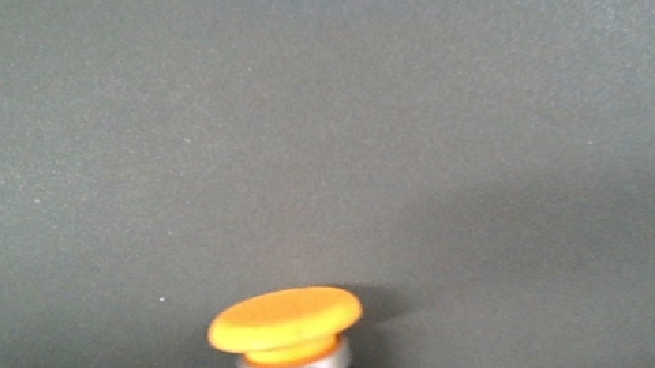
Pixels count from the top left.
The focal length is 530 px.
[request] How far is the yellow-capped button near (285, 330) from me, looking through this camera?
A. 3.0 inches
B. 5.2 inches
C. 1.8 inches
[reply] B
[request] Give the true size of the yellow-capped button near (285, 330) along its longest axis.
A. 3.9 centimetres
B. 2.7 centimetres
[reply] A
